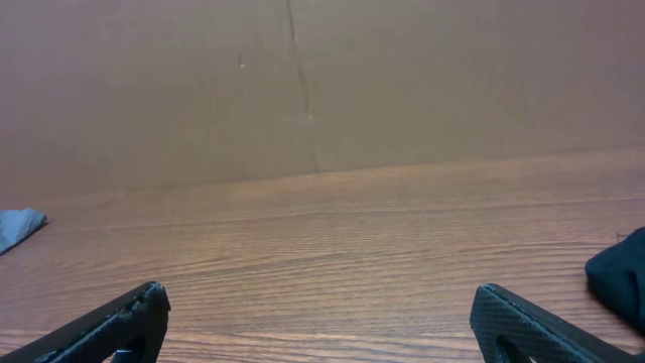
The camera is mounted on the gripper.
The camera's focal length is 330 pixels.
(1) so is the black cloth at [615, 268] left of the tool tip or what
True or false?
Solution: False
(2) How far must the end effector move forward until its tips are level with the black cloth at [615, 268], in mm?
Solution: 147 mm.
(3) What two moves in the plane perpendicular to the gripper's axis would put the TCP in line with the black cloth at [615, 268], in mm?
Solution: Right: 248 mm, down: 110 mm.
